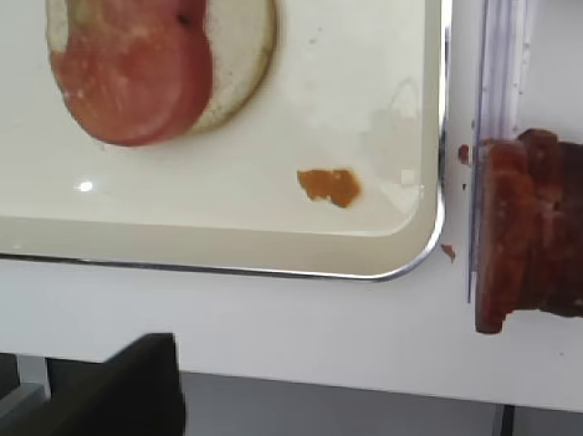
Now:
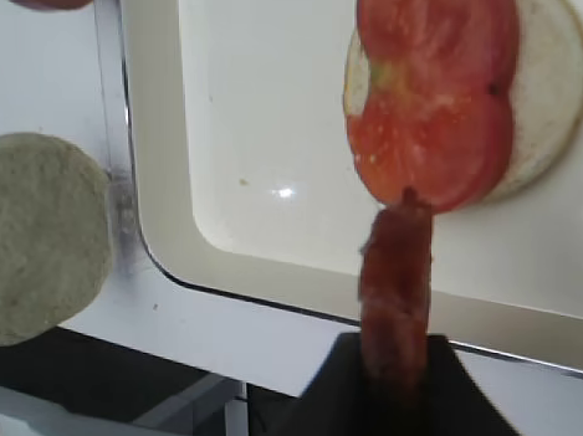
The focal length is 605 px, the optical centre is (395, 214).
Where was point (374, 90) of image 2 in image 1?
[74, 25]
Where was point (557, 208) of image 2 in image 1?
[264, 132]
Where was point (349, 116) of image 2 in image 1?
[53, 52]
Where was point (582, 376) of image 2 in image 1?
[290, 274]
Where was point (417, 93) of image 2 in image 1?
[114, 25]
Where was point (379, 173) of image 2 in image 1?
[89, 108]
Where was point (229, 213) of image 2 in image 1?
out of view
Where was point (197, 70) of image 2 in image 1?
out of view
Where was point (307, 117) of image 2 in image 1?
[17, 59]
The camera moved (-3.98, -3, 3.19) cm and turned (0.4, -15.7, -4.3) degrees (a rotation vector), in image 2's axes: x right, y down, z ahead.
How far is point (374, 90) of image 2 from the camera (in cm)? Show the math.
In image 1: (74, 25)
Lens distortion: small
Corrected for the turn = (74, 25) rotated by (-0.4, 15.7, 4.3) degrees = (277, 32)
Disparity in x = 277 - 374 = -97 px
Pixels from centre = 277 - 395 = -118 px
Depth = (focal length · move right - pixels from centre · move ahead) / disparity = (605 · (-3.98) - (-118) · 3.19) / (-97) = (-2407.9 - (-376.42)) / (-97) = -2031.48 / (-97) = 20.9 cm
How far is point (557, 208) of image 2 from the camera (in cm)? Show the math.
In image 1: (264, 132)
Lens distortion: small
Corrected for the turn = (264, 132) rotated by (-0.4, 15.7, 4.3) degrees = (438, 135)
Disparity in x = 438 - 557 = -119 px
Pixels from centre = 438 - 395 = 43 px
Depth = (focal length · move right - pixels from centre · move ahead) / disparity = (605 · (-3.98) - 43 · 3.19) / (-119) = (-2407.9 - 137.17) / (-119) = -2545.07 / (-119) = 21.4 cm
